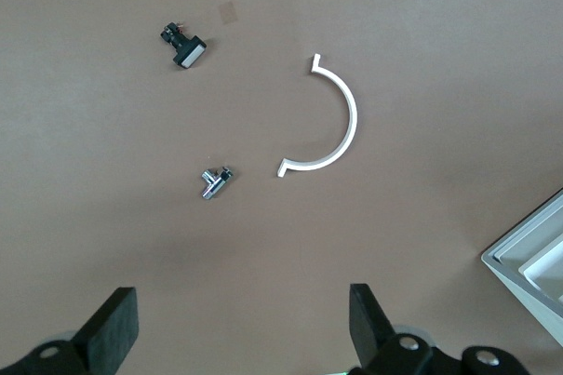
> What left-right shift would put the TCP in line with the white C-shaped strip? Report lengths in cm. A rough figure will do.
right: 5
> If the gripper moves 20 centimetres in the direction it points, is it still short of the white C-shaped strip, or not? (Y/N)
Y
